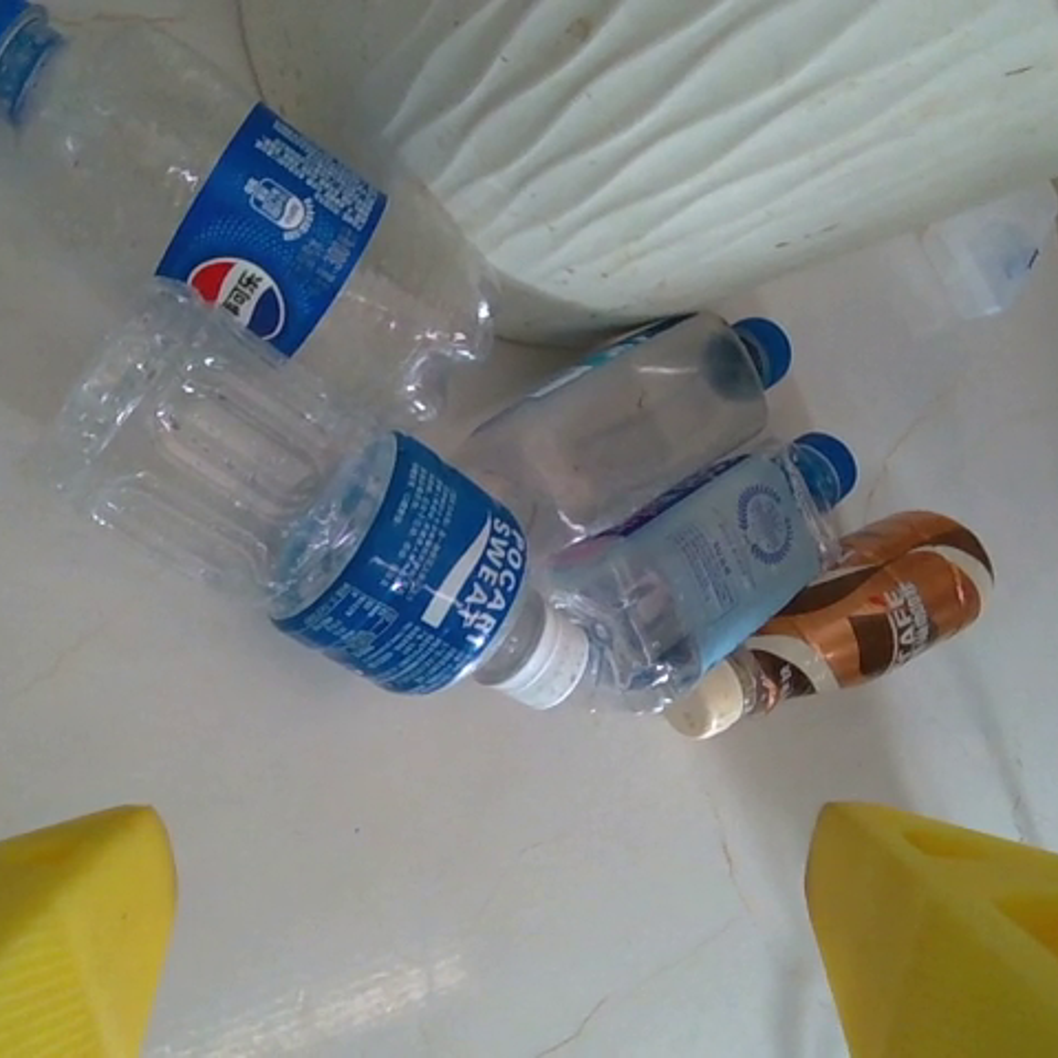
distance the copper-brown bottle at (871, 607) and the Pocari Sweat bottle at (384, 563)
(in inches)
About 8.7 in.

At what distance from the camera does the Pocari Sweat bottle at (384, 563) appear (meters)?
Looks like 0.214 m.

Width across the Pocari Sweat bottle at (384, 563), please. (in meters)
That'd be about 0.059 m.

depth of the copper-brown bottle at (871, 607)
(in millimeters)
340 mm from the camera.

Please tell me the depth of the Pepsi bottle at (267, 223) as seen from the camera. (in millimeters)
Around 216 mm.

